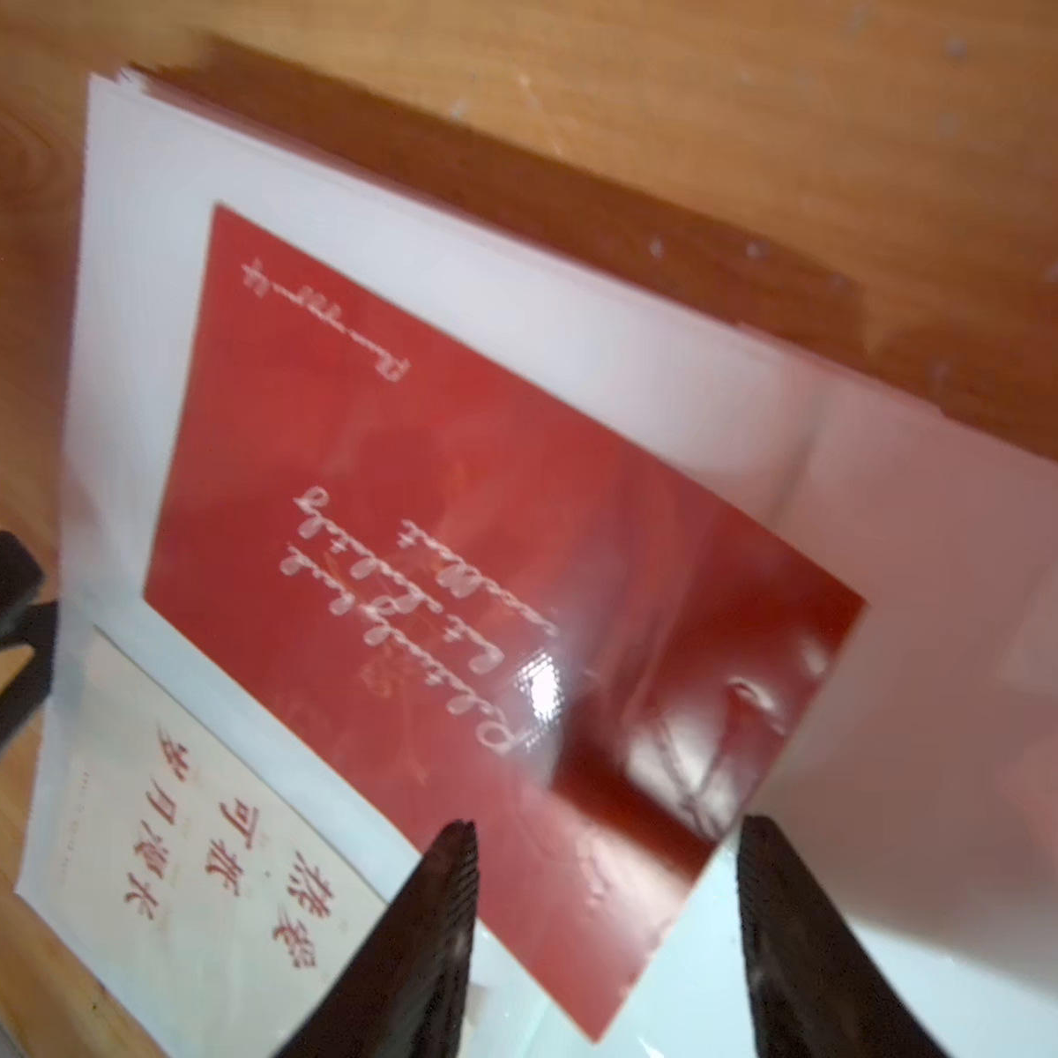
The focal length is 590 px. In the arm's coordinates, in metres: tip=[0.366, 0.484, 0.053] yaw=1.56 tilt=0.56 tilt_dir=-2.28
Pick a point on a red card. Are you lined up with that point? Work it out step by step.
Red card: pixel (537, 641)
Spot straight below the gripper: (646, 811)
Offset right in the image ≈ -0.021 m
Offset up in the image ≈ 0.027 m
Image right, in the arm's axes = (cos(yaw), sin(yaw)) = (cos(1.56), sin(1.56)) = (0.011, 1.000)
Image up, in the arm's axes = (-sin(yaw), cos(yaw)) = (-1.000, 0.011)
Move = offset right * image right + offset up * image up = -0.021 * (0.011, 1.000) + 0.027 * (-1.000, 0.011) = (-0.027, -0.021) m
Target = tip + move = (0.366, 0.484) + (-0.027, -0.021) = (0.339, 0.463) m
Distance to move = sqrt((-0.027)^2 + (-0.021)^2) = 0.034 m
Lined up (within 0.02 m)? 0.034 >= 0.02, so no
